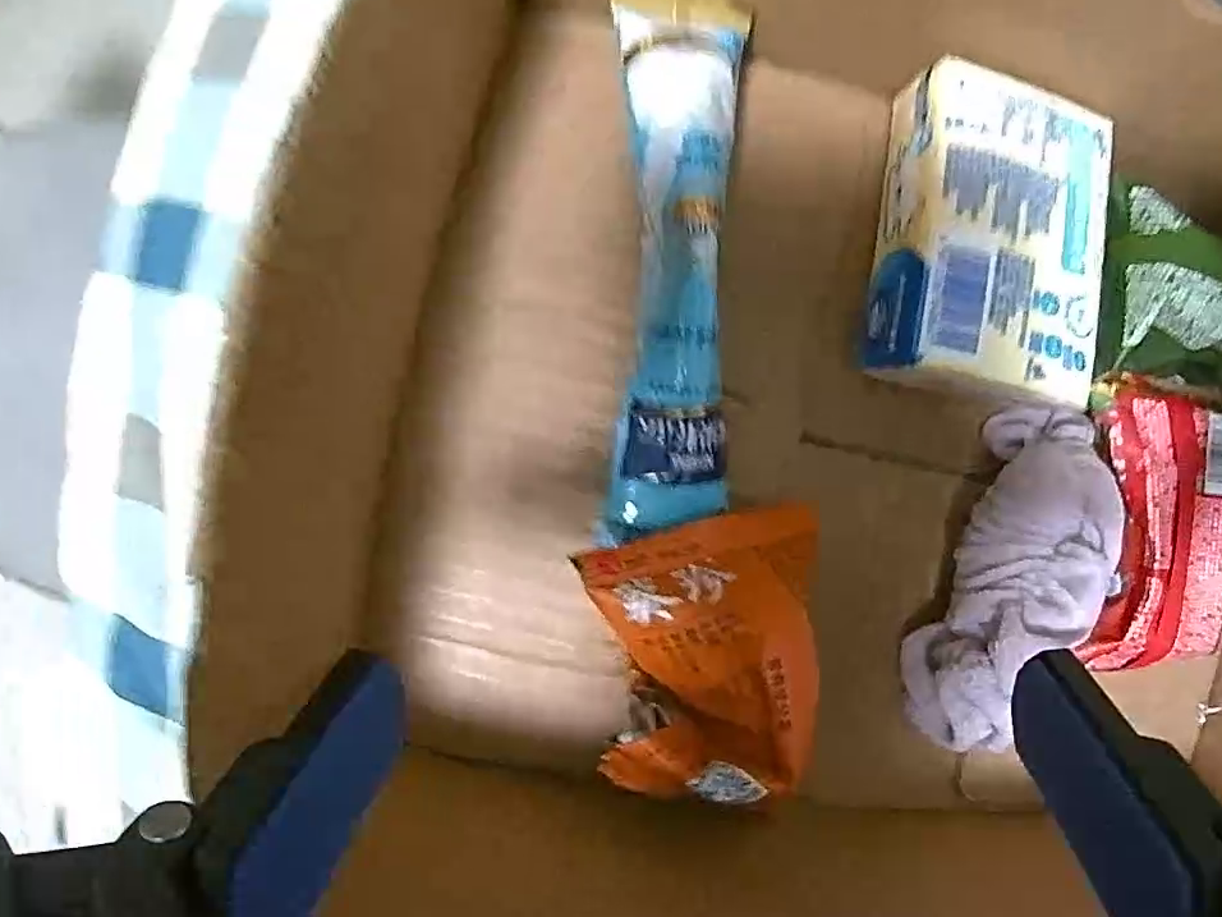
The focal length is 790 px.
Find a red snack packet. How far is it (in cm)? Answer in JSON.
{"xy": [707, 600], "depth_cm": 18.6}
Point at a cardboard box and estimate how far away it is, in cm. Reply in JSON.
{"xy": [430, 329], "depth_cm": 21.7}
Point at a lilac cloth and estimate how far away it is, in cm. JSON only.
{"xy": [1033, 565], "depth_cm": 20.5}
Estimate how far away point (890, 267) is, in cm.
22.1
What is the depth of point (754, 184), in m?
0.234
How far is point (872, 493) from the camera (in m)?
0.242
